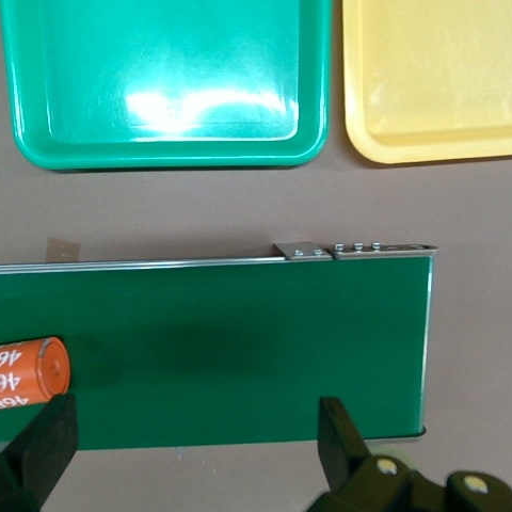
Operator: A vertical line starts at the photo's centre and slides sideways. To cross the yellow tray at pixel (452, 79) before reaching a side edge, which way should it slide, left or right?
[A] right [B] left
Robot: A
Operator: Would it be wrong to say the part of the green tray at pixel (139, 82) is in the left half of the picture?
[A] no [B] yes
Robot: A
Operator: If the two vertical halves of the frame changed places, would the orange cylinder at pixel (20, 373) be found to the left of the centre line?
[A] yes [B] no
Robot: B
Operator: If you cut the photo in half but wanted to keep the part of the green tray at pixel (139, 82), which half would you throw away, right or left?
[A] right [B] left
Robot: A
